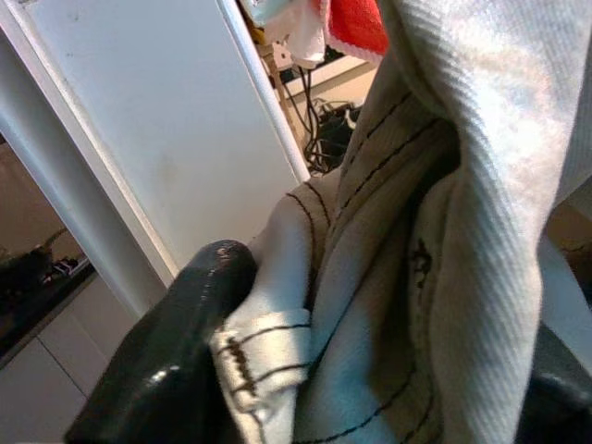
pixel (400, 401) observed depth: 6.2 cm
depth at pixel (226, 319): 6.5 cm
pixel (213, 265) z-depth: 7.5 cm
